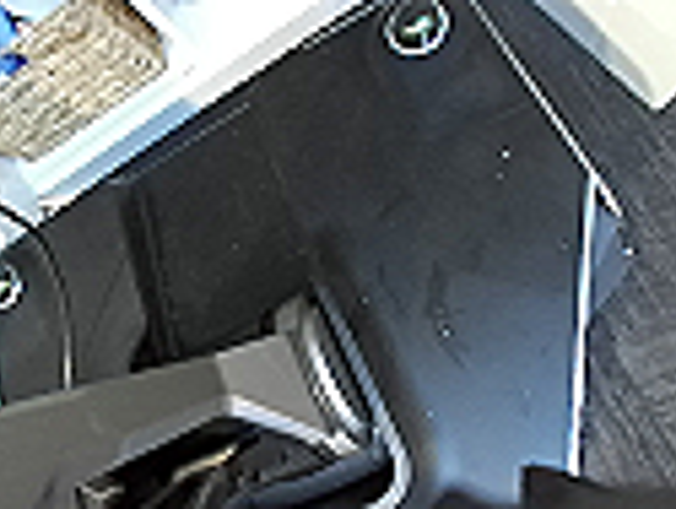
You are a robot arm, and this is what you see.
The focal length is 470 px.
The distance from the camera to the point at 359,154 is 445 millimetres.
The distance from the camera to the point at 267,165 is 515 millimetres.
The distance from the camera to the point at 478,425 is 374 millimetres.
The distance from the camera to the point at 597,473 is 617 millimetres.
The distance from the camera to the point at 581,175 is 387 millimetres.
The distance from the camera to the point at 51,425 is 147 millimetres.
